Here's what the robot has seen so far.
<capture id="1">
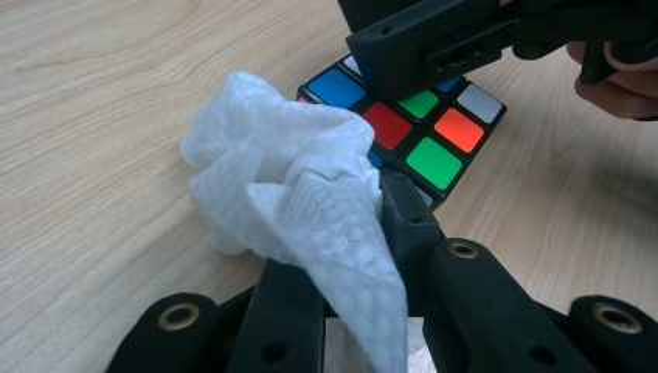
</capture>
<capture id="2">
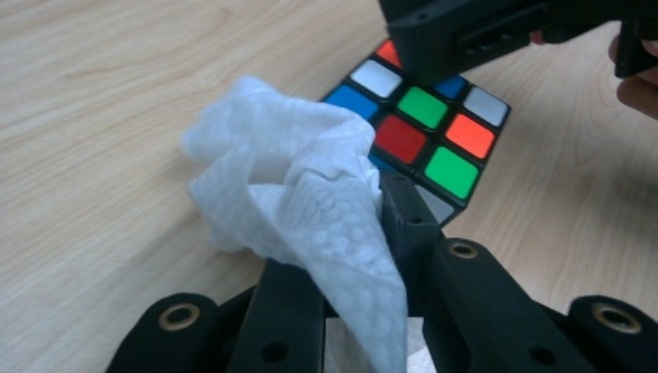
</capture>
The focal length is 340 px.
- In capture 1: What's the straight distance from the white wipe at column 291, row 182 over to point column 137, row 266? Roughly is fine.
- approx 8 cm
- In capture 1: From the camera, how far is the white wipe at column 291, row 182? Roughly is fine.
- I'd say 8 cm.
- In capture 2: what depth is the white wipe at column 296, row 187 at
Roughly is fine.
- Close to 7 cm.
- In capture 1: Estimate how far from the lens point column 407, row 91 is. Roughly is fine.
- I'd estimate 12 cm.
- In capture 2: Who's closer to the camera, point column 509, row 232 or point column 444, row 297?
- point column 444, row 297
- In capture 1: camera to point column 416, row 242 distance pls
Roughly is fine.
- It's about 7 cm away.
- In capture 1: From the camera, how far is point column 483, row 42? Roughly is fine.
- Close to 10 cm.
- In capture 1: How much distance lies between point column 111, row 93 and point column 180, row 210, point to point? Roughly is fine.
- 7 cm or so.
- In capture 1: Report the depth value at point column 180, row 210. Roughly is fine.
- That's 13 cm.
